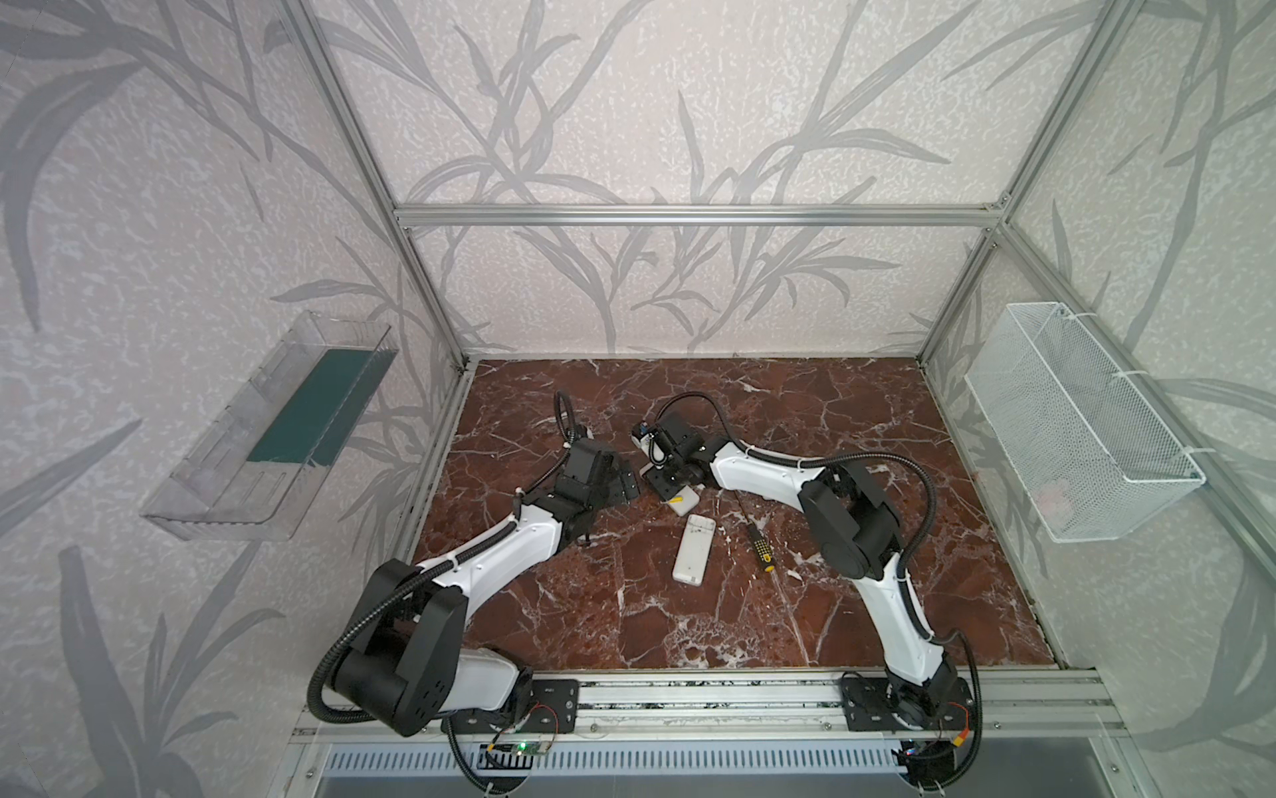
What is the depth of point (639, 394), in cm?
117.7
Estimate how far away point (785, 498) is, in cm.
64.5
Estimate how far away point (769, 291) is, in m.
1.151
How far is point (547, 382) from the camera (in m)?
1.204
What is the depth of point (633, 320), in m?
1.216
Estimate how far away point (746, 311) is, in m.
1.198
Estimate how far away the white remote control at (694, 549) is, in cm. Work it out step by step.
Edges: (685, 583), (704, 515)
True size ~ 13.2 cm
Size in the image = sqrt((704 - 685)**2 + (583 - 515)**2) = 71 px
Focal length ~ 490 px
Distance from the camera = focal length * true size / size in the image = 490 * 13.2 / 71 = 91.1 cm
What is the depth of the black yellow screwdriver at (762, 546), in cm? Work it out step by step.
Edges: (751, 522), (773, 571)
True size ~ 9.9 cm
Size in the image = sqrt((773 - 751)**2 + (571 - 522)**2) = 54 px
Distance from the camera = focal length * true size / size in the image = 490 * 9.9 / 54 = 89.8 cm
